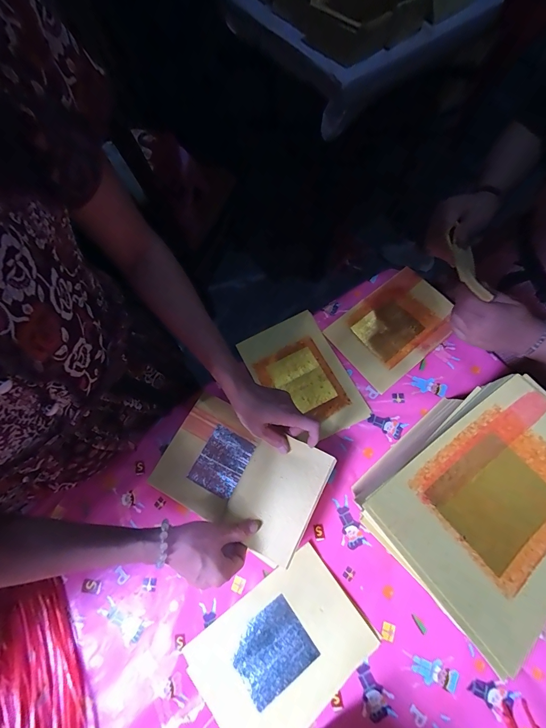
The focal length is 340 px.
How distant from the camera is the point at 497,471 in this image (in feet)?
1.14

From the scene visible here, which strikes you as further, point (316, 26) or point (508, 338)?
point (316, 26)

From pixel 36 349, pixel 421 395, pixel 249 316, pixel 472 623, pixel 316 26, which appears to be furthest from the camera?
pixel 249 316

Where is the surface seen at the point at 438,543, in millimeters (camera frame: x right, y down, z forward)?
(154, 167, 313)

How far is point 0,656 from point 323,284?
146.6 centimetres

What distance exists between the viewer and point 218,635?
0.48m

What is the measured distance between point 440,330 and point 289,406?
0.34 metres

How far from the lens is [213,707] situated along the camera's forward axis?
451 mm

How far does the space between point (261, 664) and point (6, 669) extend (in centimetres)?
35.7

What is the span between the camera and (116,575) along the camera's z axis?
0.51 meters

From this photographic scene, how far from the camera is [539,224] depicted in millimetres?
547

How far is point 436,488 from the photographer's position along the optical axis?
0.34m

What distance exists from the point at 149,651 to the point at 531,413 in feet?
1.91

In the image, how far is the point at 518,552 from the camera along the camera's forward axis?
31.4 centimetres

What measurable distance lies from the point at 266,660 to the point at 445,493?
355 millimetres

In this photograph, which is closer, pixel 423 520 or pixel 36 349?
pixel 36 349

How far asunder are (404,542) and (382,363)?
34.9cm

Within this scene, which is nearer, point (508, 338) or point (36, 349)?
point (36, 349)

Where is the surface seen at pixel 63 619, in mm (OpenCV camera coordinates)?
(-306, 374, 492)

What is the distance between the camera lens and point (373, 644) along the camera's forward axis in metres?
0.47

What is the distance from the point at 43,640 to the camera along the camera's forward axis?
0.48m

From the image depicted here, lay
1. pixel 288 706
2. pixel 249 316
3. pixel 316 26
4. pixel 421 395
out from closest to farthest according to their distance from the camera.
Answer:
pixel 288 706, pixel 421 395, pixel 316 26, pixel 249 316

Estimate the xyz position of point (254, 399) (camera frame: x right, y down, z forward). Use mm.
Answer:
(-26, 50, 467)
